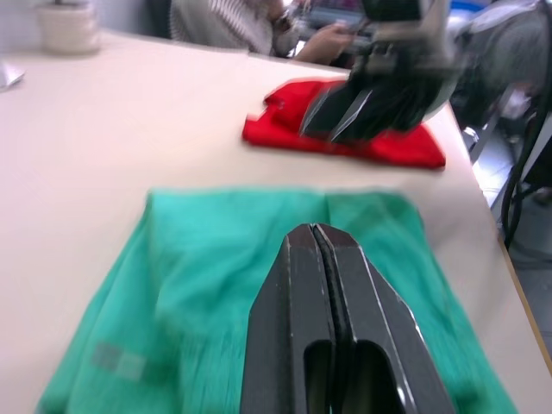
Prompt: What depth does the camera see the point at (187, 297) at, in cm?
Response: About 17 cm.

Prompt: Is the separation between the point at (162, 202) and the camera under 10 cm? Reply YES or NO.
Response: NO

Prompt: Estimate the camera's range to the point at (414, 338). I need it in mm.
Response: The point at (414, 338) sits about 59 mm away.

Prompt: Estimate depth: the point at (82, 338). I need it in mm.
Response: Its depth is about 179 mm.

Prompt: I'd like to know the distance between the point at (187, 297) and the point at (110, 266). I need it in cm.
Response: ~8 cm

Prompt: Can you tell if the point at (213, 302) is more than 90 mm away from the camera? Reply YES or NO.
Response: YES

